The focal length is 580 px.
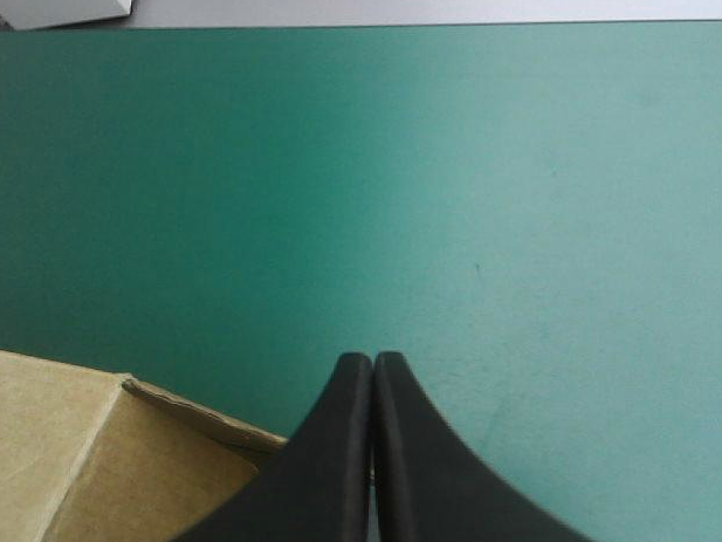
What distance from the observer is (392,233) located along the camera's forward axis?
1.414 feet

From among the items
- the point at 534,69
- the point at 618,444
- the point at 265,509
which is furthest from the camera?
the point at 534,69

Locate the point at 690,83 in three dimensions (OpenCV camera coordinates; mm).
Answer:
(254, -145, 443)

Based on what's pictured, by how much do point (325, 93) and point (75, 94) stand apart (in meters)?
0.258

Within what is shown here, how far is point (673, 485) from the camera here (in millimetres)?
340

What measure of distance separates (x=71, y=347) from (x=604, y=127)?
1.441 ft

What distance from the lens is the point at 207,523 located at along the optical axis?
0.066m

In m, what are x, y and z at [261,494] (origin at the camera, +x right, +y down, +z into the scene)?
(-0.012, 0.027, 0.072)

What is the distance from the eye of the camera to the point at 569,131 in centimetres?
44.7

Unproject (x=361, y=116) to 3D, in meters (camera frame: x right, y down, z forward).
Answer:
(0.000, -0.134, 0.494)

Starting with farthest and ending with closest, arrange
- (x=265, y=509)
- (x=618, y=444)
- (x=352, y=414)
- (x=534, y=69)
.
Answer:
(x=534, y=69), (x=618, y=444), (x=352, y=414), (x=265, y=509)

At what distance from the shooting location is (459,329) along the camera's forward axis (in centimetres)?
38.4

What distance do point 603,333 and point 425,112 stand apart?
22.7cm

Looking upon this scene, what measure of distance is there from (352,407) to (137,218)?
0.445m

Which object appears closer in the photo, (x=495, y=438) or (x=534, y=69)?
(x=495, y=438)

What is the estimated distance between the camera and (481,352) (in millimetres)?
376

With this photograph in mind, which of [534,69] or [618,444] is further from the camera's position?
[534,69]

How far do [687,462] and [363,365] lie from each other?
0.315 m

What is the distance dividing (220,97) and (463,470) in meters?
0.515

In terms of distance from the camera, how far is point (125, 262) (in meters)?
0.474

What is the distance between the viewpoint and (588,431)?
1.146ft

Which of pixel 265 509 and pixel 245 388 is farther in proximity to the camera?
pixel 245 388

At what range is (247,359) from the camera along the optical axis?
1.337 feet
